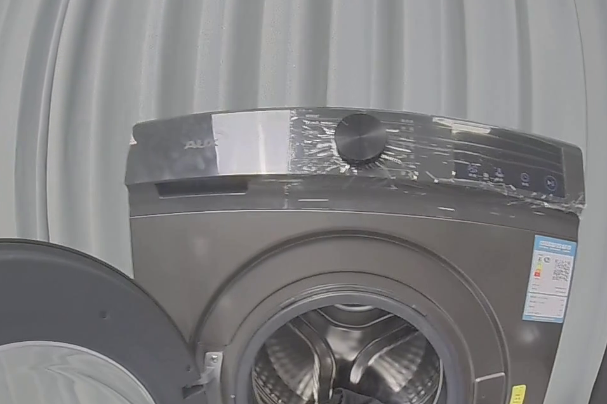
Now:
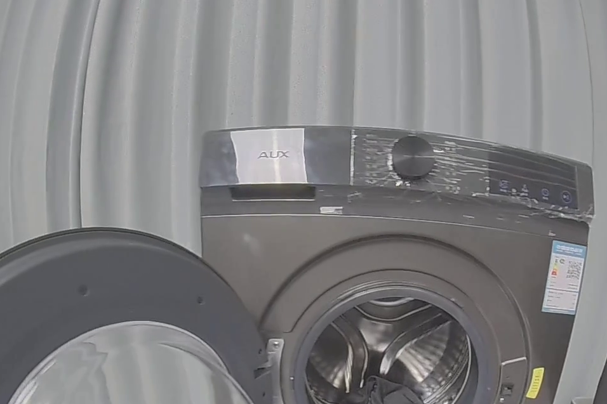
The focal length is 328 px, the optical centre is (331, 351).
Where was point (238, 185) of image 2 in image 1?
[165, 180]
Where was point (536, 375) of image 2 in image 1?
[516, 393]
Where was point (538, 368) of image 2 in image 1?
[519, 385]
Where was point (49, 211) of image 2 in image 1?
[17, 212]
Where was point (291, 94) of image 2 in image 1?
[260, 88]
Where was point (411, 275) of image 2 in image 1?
[367, 278]
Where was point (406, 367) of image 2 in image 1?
[381, 376]
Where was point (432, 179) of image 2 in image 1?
[385, 164]
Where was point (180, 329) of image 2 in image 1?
[82, 348]
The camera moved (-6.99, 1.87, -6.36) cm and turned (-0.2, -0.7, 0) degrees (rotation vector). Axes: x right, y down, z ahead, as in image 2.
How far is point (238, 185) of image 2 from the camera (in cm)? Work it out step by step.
Match in image 1: (165, 180)
Lens distortion: too large to triangulate
Estimated depth ≈ 41.3 cm
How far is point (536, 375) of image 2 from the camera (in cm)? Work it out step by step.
Match in image 1: (516, 393)
Lens distortion: too large to triangulate
Estimated depth ≈ 49.8 cm
